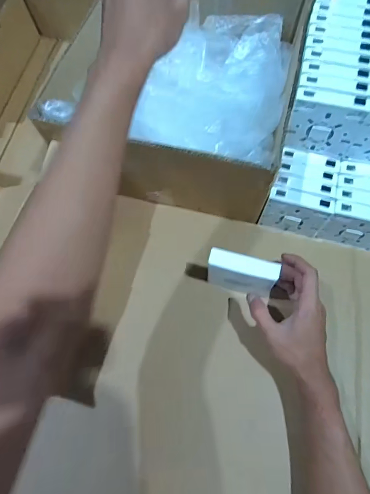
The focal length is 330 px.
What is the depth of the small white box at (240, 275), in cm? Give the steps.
Opposite edges: (207, 262), (279, 279)
Physical size ≈ 9.5 cm
Apparent size = √((279 − 207)² + (279 − 262)²) = 74 px
Distance = focal length × physical size / apparent size = 330 × 9.5 / 74 = 42.4 cm
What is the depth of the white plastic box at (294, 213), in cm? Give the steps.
Opposite edges: (265, 204), (324, 227)
Physical size ≈ 9.0 cm
Apparent size = √((324 − 265)² + (227 − 204)²) = 63 px
Distance = focal length × physical size / apparent size = 330 × 9.0 / 63 = 47.1 cm
